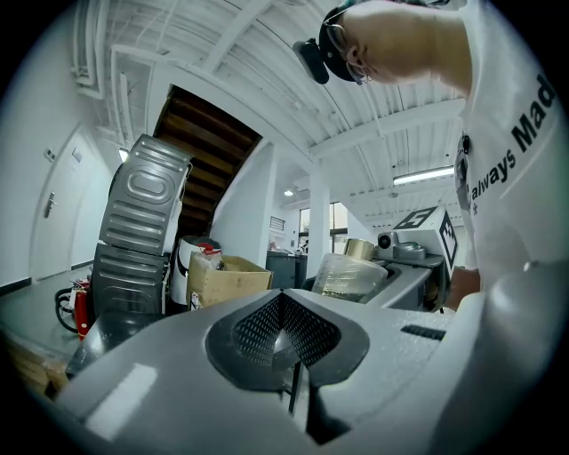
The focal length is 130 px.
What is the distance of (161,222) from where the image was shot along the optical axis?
1.001 meters

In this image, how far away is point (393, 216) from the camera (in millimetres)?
5953

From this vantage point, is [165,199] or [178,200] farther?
[178,200]

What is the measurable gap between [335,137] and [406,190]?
3.255 metres

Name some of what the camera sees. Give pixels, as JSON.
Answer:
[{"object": "bottle", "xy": [351, 275]}]

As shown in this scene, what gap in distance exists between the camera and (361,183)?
12.560 feet

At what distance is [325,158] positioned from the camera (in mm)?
2970

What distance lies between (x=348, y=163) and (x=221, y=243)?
11.795ft

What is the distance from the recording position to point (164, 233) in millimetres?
1007

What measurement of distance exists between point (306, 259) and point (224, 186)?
2.357 meters

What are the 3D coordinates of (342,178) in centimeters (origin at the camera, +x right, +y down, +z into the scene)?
(168.9, -141.0, 367.5)

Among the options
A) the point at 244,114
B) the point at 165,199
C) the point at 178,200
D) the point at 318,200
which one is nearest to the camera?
the point at 165,199

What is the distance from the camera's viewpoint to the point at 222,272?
1054mm

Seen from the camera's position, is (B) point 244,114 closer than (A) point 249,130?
Yes

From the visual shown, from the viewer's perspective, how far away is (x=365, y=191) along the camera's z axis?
168.63 inches

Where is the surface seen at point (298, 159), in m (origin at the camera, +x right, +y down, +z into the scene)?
(0.251, -1.334, 2.528)

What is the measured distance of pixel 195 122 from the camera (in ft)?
5.411

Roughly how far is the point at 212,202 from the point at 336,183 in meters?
3.562
